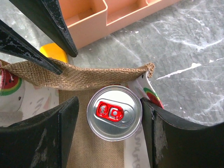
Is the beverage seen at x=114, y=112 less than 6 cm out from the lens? No.
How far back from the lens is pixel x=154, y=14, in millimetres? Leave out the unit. 277
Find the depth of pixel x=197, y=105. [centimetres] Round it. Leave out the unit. 27
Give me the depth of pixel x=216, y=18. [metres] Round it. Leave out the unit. 0.29
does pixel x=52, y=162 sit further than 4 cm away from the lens Yes.
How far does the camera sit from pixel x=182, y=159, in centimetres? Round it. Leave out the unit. 6
